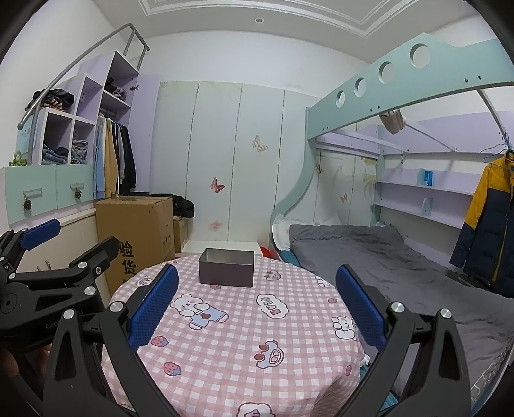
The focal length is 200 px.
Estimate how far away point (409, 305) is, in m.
0.588
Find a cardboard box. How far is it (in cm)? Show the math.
Pixel: (181, 223)
Endpoints: (181, 217), (181, 252)
Apparent size = 252 − 217 = 35 px
True size ≈ 26.0 cm
Depth = focal length × true size / apparent size = 200 × 26.0 / 35 = 148.6 cm
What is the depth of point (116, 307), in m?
0.062
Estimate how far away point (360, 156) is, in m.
1.782
